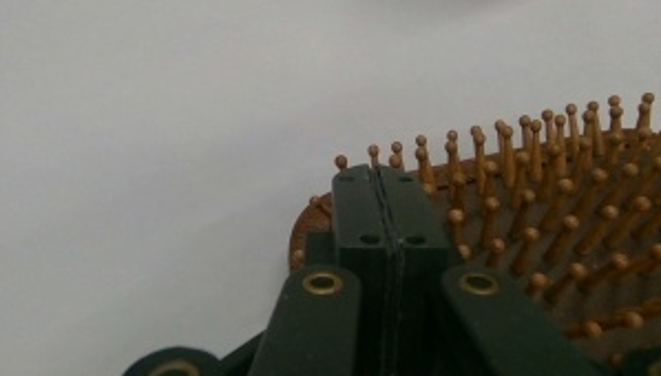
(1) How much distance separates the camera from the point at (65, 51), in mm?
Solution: 191 millimeters
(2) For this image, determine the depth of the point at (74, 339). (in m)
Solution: 0.13 meters
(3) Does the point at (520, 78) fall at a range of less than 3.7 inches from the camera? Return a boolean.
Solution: False
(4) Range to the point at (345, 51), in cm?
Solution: 19 centimeters
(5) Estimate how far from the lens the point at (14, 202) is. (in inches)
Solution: 6 inches
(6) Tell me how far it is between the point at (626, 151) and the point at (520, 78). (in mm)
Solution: 58 millimeters
